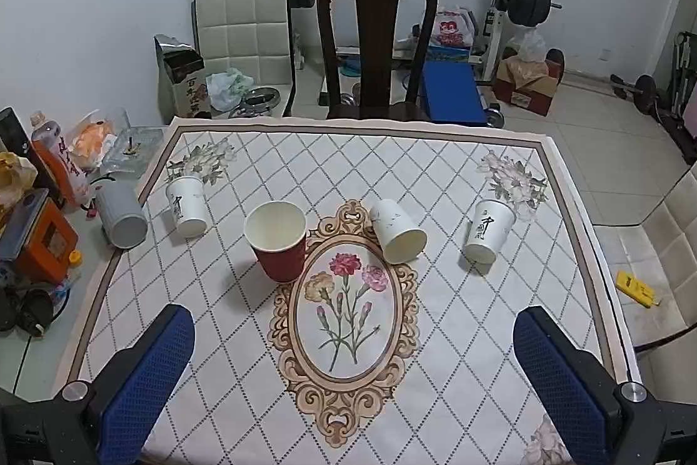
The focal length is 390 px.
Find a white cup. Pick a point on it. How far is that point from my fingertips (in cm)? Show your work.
Where the fingertips would meet: at (355, 304), depth ≈ 12.9 cm
White cup: at (402, 240), depth ≈ 55.7 cm
Ahead = object depth - fingertip depth = 55.7 - 12.9 = 42.8 cm
Right of the fingertips ≈ 7.2 cm
Down from the fingertips ≈ 2.6 cm
Distance = √(ahead² + right² + down²) = √(42.8² + 7.2² + 2.6²) = 43.5 cm
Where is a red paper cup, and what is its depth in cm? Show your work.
Position in the image: (277, 226)
Edges: (273, 280), (277, 200)
Apparent size = √((277 - 273)² + (280 - 200)²) = 80 px
Actual size ≈ 11.6 cm
Depth = focal length · actual size / apparent size = 390 · 11.6 / 80 = 56.5 cm
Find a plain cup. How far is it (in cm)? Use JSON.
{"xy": [187, 200], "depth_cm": 59.9}
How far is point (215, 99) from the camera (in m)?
1.288
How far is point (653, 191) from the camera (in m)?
1.714
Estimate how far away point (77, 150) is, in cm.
69.8
